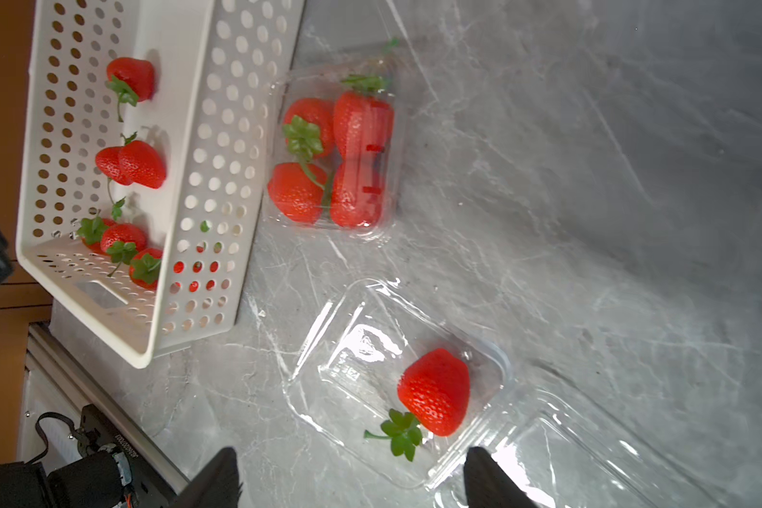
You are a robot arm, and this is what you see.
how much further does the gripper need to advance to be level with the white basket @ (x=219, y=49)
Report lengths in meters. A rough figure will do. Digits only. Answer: 0.18
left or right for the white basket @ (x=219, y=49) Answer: left
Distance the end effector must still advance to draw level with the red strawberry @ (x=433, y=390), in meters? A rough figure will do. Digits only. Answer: 0.07
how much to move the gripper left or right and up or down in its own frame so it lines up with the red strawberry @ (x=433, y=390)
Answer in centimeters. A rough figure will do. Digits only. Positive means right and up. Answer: [4, -4]
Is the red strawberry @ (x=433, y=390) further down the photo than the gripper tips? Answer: No
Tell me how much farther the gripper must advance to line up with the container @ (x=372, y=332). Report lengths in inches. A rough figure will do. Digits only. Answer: 5
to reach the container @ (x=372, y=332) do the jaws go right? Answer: Yes
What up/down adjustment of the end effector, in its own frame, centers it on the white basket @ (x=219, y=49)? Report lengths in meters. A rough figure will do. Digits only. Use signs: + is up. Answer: 0.12
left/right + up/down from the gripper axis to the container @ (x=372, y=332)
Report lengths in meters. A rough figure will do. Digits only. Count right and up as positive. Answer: [0.01, -0.05]
